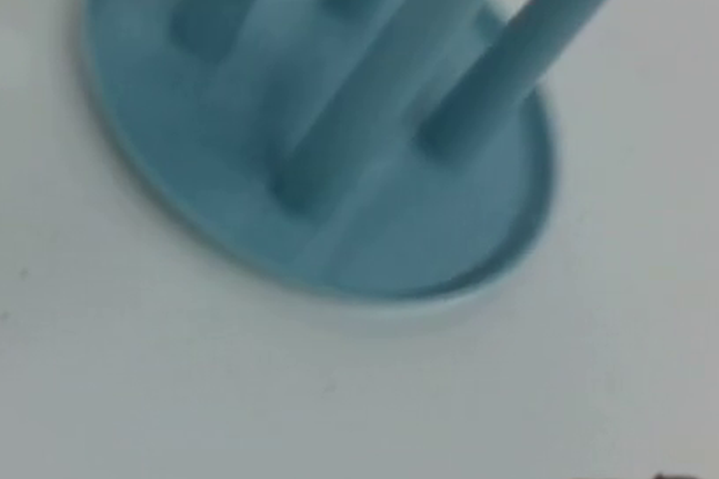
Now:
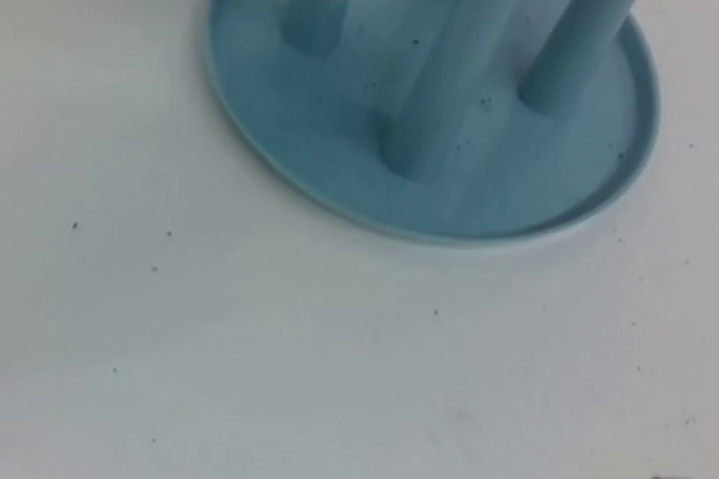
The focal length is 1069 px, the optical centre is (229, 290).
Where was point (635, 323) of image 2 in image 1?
[522, 408]
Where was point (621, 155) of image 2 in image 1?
[514, 223]
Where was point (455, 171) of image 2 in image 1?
[348, 216]
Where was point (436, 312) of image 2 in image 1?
[319, 374]
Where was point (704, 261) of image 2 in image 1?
[589, 347]
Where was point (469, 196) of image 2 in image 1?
[361, 246]
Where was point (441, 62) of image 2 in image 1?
[365, 93]
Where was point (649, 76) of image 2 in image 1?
[546, 143]
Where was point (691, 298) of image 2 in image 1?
[576, 387]
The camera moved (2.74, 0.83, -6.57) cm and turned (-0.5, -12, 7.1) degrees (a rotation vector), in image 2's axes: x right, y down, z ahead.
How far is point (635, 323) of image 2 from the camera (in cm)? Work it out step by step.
Same point in image 1: (522, 408)
Lens distortion: small
Without the rotation = (522, 408) rotated by (0.5, 12, -7.1) degrees = (794, 353)
Parallax in x = 794 - 635 = 159 px
Pixels from centre = 794 - 229 = 565 px
Depth = (focal length * move right - pixels from centre * move ahead) / parallax = (1069 * 2.74 - 565 * (-6.57)) / 159 = (2929.06 - (-3712.05)) / 159 = 6641.11 / 159 = 41.8 cm
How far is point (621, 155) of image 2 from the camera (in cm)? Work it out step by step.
Same point in image 1: (514, 223)
Lens distortion: small
Without the rotation = (514, 223) rotated by (0.5, 12, -7.1) degrees = (759, 155)
Parallax in x = 759 - 621 = 138 px
Pixels from centre = 759 - 229 = 530 px
Depth = (focal length * move right - pixels from centre * move ahead) / parallax = (1069 * 2.74 - 530 * (-6.57)) / 138 = (2929.06 - (-3482.1)) / 138 = 6411.16 / 138 = 46.5 cm
